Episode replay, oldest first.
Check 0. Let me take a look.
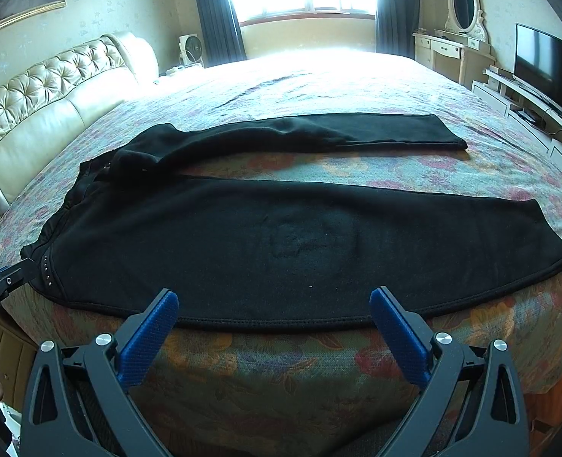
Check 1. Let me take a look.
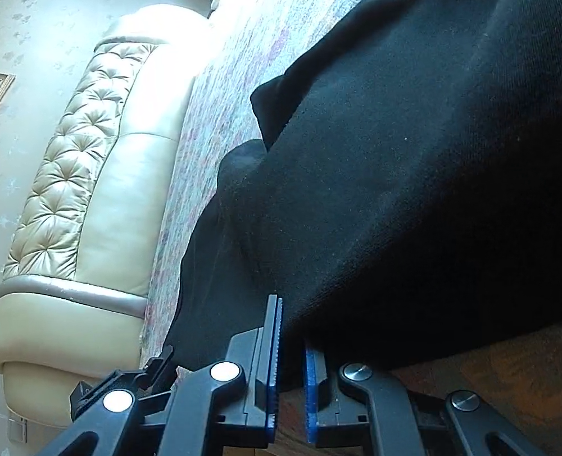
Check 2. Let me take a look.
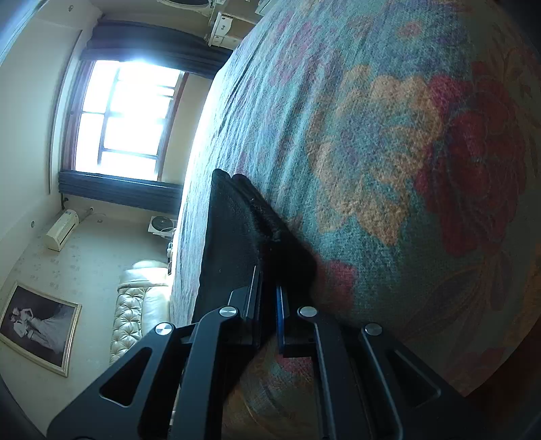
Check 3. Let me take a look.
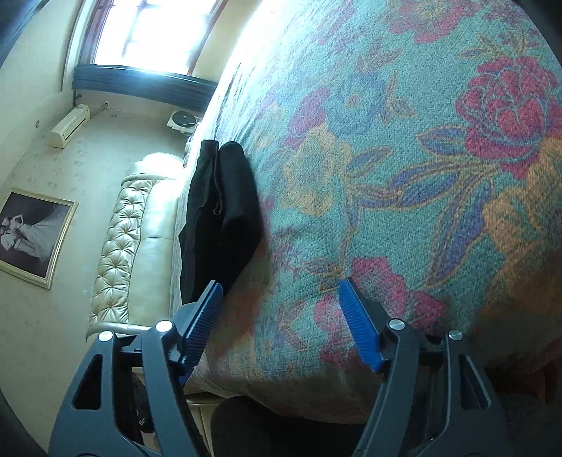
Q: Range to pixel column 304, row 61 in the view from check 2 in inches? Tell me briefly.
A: Close to 5.3 inches.
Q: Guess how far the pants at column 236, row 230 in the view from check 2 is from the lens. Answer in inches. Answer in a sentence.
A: It's about 7.2 inches away.
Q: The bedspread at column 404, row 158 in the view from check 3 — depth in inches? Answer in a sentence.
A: Its depth is about 3.6 inches.
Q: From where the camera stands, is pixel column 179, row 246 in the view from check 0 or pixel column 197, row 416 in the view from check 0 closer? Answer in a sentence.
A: Pretty sure it's pixel column 197, row 416 in the view from check 0.
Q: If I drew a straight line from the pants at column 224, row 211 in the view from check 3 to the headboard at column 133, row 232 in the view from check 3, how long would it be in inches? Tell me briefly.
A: Roughly 58.1 inches.
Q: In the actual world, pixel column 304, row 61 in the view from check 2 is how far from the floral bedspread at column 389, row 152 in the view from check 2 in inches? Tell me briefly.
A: Estimated: 4.9 inches.
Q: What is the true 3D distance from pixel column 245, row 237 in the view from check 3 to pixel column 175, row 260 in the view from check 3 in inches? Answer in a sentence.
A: The distance is about 41.3 inches.
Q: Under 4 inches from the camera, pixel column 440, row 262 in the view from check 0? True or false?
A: false
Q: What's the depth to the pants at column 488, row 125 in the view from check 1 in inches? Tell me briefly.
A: Somewhere near 2.7 inches.
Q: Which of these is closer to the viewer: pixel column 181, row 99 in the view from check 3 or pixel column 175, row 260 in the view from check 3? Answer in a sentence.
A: I'd say pixel column 175, row 260 in the view from check 3.
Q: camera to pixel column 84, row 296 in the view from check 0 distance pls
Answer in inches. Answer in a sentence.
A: The camera is 7.7 inches from pixel column 84, row 296 in the view from check 0.
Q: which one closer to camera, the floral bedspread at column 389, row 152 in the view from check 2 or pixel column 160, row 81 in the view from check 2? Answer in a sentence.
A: The floral bedspread at column 389, row 152 in the view from check 2 is in front.
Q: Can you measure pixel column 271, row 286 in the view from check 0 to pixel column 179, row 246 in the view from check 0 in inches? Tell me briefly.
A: roughly 4.5 inches
